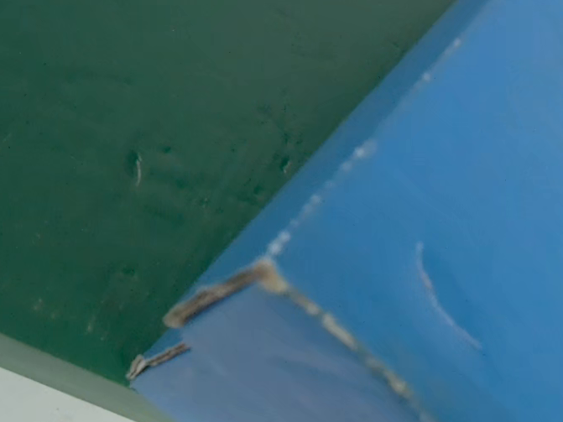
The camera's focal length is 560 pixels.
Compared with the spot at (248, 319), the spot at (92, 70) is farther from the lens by 4.4 inches.
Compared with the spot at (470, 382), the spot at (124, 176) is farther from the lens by 4.4 inches.
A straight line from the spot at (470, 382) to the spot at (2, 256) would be 5.1 inches long.
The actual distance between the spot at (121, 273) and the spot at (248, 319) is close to 4.2 inches.
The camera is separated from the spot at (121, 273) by 6.8 inches.
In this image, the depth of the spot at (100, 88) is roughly 7.2 inches.
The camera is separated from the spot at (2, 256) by 6.4 inches.
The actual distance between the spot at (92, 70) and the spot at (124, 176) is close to 1.1 inches.
